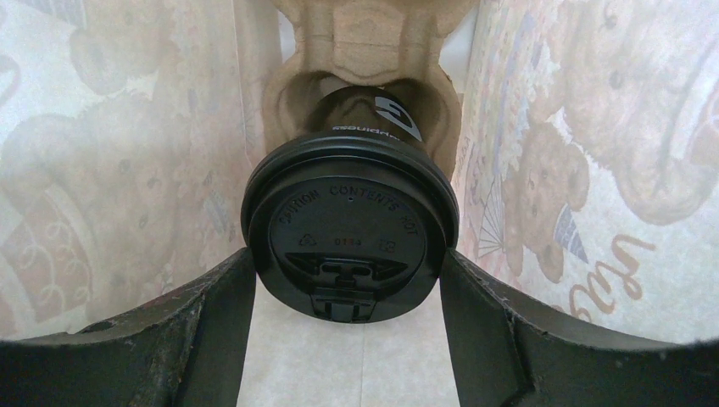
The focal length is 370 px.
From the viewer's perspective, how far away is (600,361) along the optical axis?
0.171ft

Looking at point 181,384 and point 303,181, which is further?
point 303,181

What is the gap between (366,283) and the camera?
0.144 metres

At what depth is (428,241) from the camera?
5.35 inches

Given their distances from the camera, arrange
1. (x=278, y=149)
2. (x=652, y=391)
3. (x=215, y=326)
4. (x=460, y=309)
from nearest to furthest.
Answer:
1. (x=652, y=391)
2. (x=215, y=326)
3. (x=460, y=309)
4. (x=278, y=149)

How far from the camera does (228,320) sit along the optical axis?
0.356ft

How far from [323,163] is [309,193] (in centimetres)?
1.2

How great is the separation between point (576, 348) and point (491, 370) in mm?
40

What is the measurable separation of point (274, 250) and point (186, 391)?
0.064m

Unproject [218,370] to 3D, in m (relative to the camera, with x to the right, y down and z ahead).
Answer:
(-0.039, 0.046, 0.101)

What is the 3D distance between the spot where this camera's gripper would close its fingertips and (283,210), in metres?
0.034

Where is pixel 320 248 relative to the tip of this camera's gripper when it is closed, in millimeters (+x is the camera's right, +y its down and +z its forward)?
(-11, -4, -10)

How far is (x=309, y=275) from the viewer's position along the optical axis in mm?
144

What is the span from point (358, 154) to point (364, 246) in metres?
0.034

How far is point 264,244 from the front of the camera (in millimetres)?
139

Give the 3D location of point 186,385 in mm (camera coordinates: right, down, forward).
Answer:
(-39, 41, 82)

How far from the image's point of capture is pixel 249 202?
0.140 m

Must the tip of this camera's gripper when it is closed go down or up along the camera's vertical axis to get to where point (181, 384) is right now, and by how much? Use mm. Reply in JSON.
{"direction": "down", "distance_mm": 18}

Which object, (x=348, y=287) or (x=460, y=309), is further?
(x=348, y=287)

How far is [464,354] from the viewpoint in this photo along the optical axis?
11.5cm

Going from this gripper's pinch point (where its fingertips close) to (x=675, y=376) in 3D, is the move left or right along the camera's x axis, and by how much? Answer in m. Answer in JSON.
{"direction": "right", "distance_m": 0.042}

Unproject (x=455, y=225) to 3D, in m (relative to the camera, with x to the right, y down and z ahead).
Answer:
(0.037, 0.008, 0.140)

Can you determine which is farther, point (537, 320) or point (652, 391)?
point (537, 320)

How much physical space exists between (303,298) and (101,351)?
9.3 cm

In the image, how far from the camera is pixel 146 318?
79 millimetres

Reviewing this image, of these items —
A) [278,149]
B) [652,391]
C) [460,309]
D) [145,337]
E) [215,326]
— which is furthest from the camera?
[278,149]

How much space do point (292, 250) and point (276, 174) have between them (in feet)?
0.097
